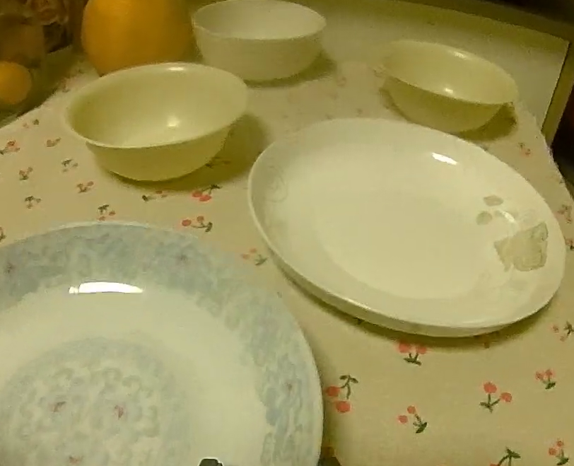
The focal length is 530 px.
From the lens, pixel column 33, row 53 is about 0.380 m away.
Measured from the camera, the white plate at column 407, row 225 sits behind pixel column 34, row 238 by 0.083 m.
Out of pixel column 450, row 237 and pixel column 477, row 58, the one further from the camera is pixel column 477, row 58.
